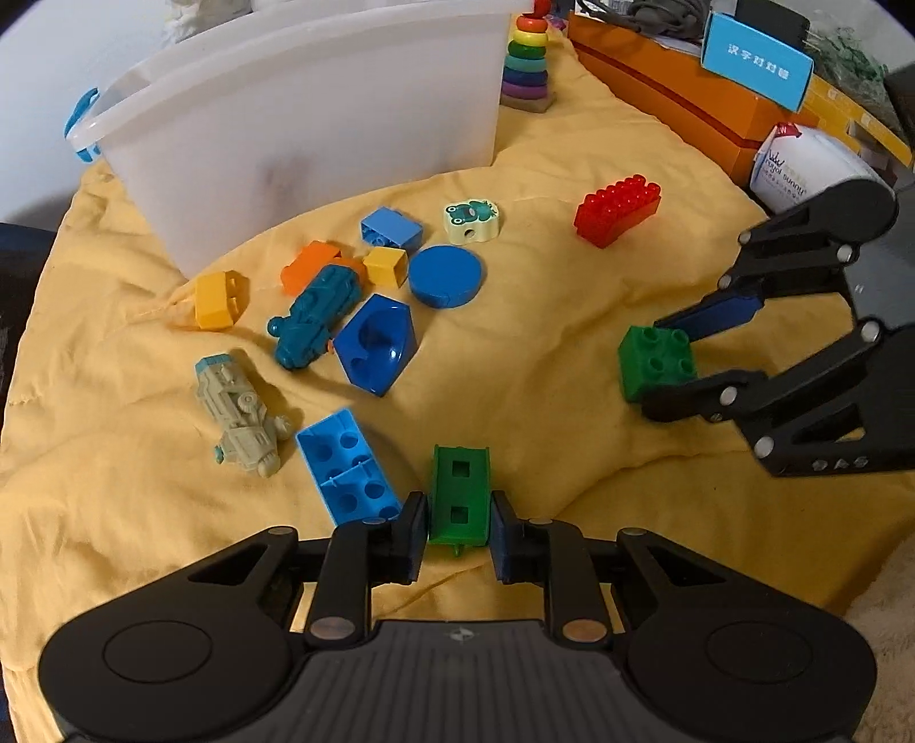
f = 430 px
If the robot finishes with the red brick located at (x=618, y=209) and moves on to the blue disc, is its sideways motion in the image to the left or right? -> left
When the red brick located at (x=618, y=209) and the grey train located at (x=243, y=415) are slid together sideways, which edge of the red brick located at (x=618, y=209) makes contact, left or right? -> left
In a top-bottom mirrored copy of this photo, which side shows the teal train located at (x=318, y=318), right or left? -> left
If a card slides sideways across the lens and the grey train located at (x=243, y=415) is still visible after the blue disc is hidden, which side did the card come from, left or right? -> right
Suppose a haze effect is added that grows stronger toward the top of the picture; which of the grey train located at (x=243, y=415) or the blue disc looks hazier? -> the blue disc
